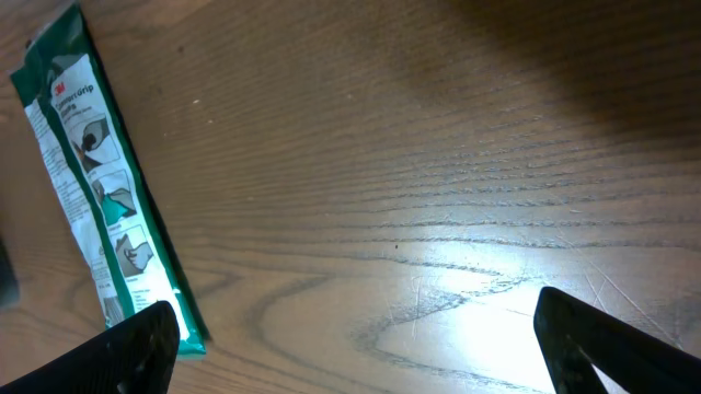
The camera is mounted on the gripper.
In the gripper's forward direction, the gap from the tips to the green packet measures 9.3 inches.
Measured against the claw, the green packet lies left.
